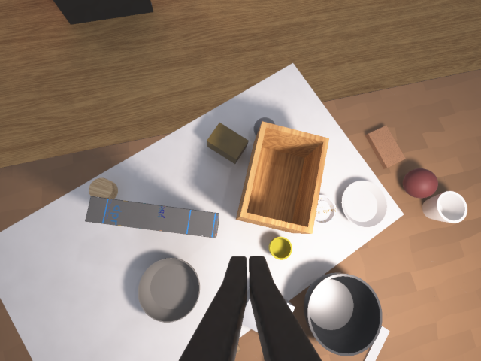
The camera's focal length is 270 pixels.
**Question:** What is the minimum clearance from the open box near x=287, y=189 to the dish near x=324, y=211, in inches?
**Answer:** 0.5

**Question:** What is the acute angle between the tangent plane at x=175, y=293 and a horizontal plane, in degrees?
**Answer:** 0

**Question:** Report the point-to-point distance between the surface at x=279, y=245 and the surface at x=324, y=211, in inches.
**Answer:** 4.3

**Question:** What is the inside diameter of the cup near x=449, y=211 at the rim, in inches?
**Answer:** 1.9

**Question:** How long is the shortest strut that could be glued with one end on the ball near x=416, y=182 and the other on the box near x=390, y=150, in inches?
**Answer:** 1.0

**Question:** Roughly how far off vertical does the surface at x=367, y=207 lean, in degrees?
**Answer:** 90

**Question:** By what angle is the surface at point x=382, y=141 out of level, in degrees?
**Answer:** 0

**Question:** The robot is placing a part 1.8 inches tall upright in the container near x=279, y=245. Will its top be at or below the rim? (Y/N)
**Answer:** N

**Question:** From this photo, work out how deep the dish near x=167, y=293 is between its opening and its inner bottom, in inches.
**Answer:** 1.1

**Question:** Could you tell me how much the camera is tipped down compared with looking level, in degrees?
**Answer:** 79

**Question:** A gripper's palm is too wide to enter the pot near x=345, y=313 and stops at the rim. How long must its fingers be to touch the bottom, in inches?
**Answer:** 2.4

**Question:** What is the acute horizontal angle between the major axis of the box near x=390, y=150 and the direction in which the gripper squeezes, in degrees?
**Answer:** 65

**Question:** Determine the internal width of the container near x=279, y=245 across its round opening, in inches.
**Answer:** 1.3

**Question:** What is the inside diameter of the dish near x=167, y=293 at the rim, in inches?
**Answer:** 3.8

